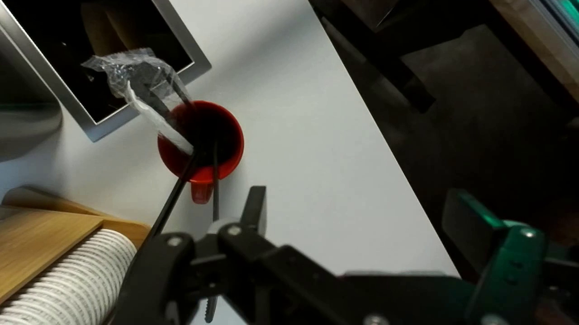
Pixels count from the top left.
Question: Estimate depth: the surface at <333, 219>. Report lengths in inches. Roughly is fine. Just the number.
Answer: 19

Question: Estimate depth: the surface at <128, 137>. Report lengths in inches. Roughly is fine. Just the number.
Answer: 18

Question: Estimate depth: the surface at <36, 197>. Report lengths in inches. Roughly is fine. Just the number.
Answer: 17

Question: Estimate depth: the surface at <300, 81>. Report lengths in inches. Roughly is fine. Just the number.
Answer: 18

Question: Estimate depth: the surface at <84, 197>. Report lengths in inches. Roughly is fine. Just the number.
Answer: 18

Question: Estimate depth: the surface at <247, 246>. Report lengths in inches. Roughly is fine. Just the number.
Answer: 4

